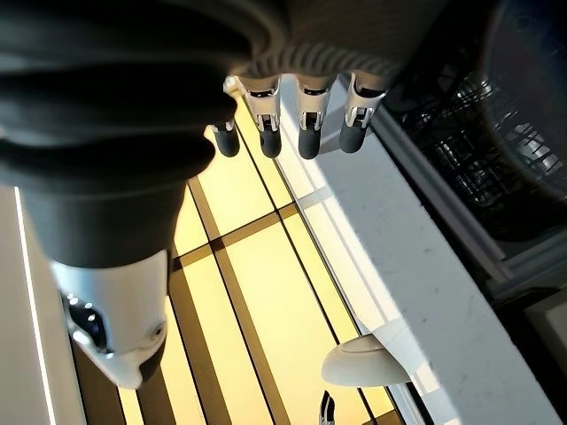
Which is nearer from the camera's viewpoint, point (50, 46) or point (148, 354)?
point (50, 46)

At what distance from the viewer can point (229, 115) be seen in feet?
0.222

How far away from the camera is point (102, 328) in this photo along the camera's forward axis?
79mm

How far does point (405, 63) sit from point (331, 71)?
25 mm

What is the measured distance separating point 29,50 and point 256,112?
10.9 centimetres

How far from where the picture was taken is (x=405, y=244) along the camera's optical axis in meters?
0.158

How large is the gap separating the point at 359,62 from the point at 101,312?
100 mm

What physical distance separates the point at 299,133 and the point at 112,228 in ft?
0.409

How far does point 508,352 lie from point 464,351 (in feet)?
0.063

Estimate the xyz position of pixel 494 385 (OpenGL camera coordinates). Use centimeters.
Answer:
(10.9, -7.7, -13.4)

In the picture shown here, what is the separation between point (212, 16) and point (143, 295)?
0.068 meters

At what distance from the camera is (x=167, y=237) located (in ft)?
0.241

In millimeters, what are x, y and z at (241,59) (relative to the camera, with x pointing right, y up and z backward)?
(-6, 37, -62)

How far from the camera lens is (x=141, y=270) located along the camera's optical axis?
0.073 meters

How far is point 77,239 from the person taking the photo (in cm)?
6.2

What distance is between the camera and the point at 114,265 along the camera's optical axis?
0.069 metres

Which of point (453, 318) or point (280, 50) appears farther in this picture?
point (453, 318)

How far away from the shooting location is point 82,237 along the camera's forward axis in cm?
6.2

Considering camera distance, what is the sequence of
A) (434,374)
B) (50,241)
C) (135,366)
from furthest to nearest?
(434,374)
(135,366)
(50,241)

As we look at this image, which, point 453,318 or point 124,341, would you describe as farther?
point 453,318

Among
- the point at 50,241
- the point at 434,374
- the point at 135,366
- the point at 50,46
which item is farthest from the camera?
the point at 434,374

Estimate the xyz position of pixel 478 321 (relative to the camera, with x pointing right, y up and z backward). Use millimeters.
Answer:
(106, -49, -142)

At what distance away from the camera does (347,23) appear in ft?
0.211
